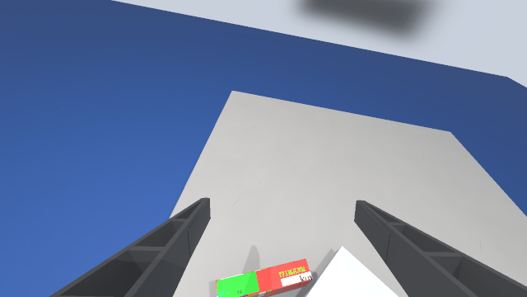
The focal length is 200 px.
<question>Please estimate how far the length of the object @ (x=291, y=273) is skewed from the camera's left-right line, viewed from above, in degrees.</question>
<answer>Approximately 14 deg.</answer>
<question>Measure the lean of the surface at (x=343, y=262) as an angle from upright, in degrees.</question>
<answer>Approximately 90 deg.</answer>
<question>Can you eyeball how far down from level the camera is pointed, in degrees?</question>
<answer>Approximately 43 deg.</answer>
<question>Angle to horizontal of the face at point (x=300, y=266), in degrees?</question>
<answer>Approximately 0 deg.</answer>
